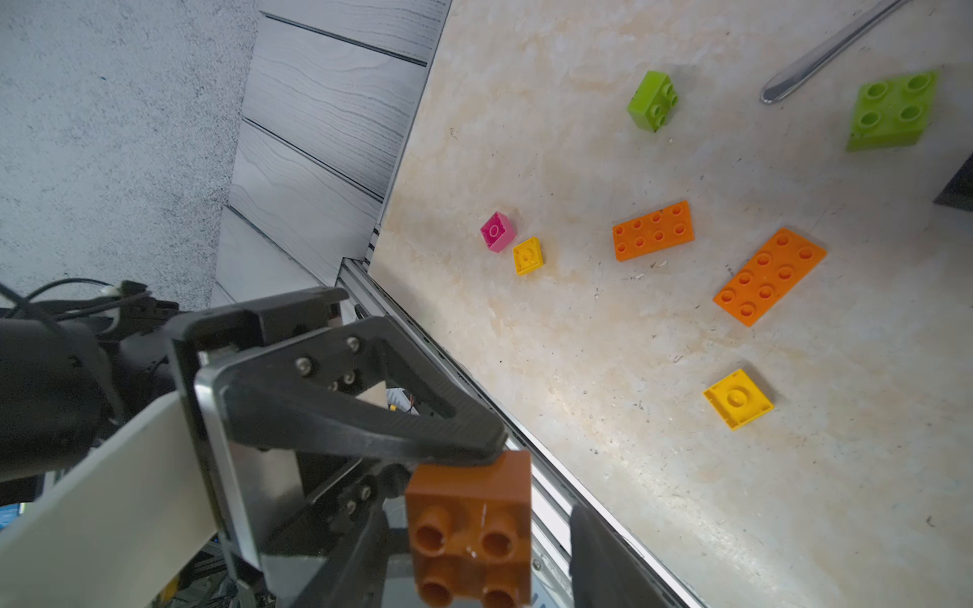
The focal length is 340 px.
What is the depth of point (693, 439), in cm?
28.0
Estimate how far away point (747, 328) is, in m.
0.26
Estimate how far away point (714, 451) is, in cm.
27.0
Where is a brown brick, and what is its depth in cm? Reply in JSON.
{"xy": [469, 531], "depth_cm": 8.3}
